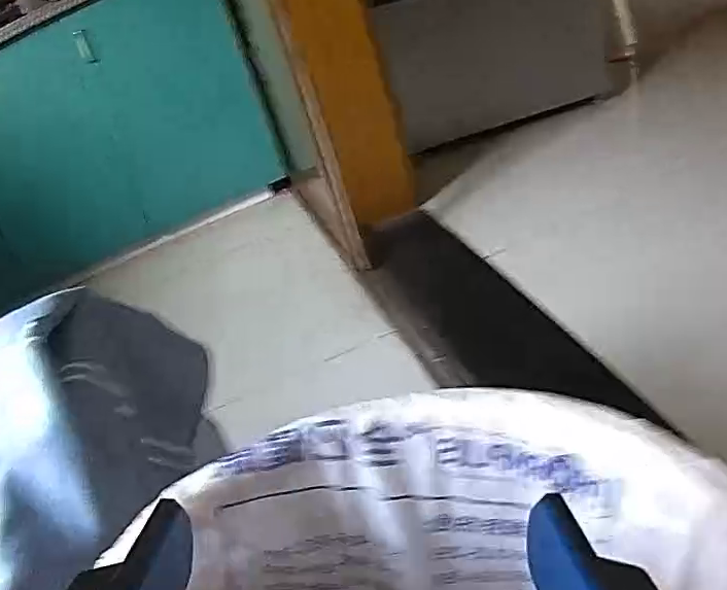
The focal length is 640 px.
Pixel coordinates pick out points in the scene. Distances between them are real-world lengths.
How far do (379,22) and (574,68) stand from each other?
0.671m

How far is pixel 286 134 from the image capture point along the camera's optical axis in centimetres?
168.9

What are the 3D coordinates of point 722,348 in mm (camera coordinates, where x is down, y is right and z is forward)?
(77, 585, 916)

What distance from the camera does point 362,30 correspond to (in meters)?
1.336

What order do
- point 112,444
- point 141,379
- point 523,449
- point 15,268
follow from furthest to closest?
point 15,268 → point 141,379 → point 112,444 → point 523,449

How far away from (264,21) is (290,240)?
0.575 meters

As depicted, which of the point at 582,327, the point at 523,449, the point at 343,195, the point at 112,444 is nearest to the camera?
the point at 523,449

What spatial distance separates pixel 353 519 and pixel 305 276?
3.844 ft

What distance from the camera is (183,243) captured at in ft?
6.028

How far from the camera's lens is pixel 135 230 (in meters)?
1.828

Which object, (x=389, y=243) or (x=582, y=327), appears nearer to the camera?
(x=582, y=327)

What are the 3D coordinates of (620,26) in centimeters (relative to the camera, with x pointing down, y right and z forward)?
(-108.5, 100.9, 221.9)

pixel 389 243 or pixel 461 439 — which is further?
pixel 389 243

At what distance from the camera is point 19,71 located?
4.923 feet

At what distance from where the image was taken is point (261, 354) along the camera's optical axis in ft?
4.110

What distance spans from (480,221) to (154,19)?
3.429 ft

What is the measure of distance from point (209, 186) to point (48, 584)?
1.712 m

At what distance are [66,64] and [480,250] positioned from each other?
4.007 feet

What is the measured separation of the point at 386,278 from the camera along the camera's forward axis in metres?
1.339

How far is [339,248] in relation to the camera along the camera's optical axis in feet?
4.997

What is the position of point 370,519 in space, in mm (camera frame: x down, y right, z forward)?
(114, 3, 310)

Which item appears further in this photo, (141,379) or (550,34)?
(550,34)

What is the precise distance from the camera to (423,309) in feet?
3.975
